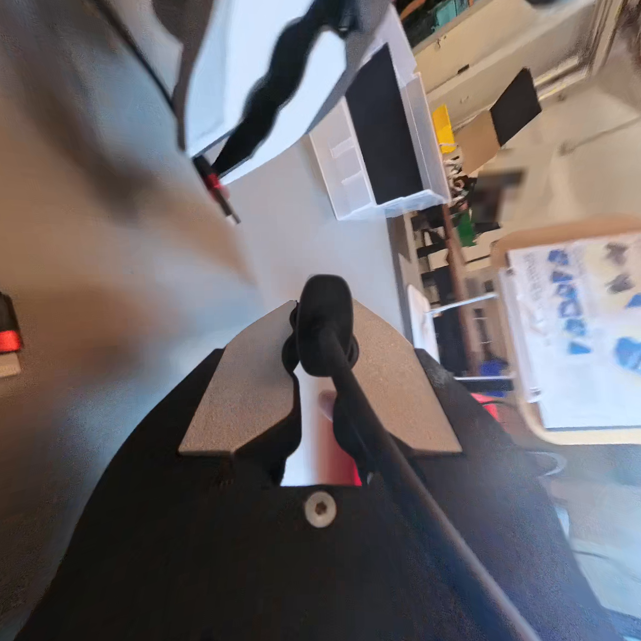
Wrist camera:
Tell me which of the spot at pixel (621, 539) and the spot at pixel (310, 51) is more distant from the lens.
1: the spot at pixel (621, 539)
2: the spot at pixel (310, 51)
Answer: 1
From the camera's viewpoint, is the spot at pixel (509, 351) closer in than the spot at pixel (563, 42)?
1: Yes
2: No
Answer: 1
What's the distance from my viewpoint to the spot at pixel (176, 535)?
1: 0.046 meters
2: 0.069 meters
Answer: 1
At what distance from the camera does the spot at pixel (349, 2) appear?
1: 0.269 meters
2: 0.120 meters
3: 0.180 meters
4: 0.080 meters
Answer: 2
Find the depth of the spot at pixel (611, 179).
1: 1.075 meters
2: 1.917 meters
3: 3.418 meters
Answer: 3
Estimate, in the real 3D scene, the distance from the spot at pixel (349, 2) to the spot at pixel (611, 179).
1: 2.953 meters
2: 5.210 meters
3: 9.192 meters
Answer: 2
